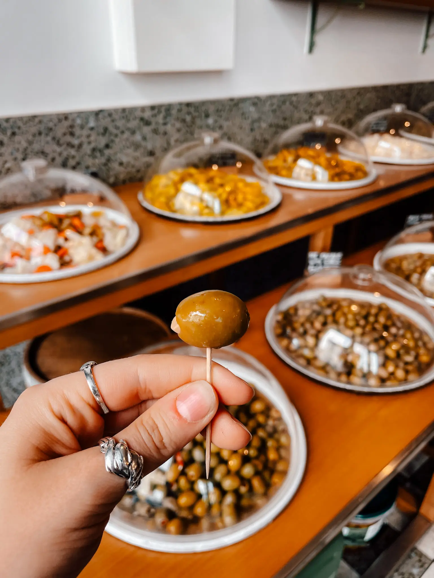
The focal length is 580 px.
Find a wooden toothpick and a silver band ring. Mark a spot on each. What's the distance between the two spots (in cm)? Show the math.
Wooden toothpick: pixel (209, 425), depth ≈ 22.0 cm
Silver band ring: pixel (93, 384), depth ≈ 23.2 cm
Difference across the image ≈ 4.9 cm
Depth difference = 23.2 - 22.0 = 1.2 cm
Straight-line distance = sqrt(difference across the image^2 + depth difference^2) = sqrt(4.9^2 + 1.2^2) = 5.0 cm
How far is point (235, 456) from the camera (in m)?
0.306
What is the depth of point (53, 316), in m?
0.334
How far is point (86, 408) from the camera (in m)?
0.228
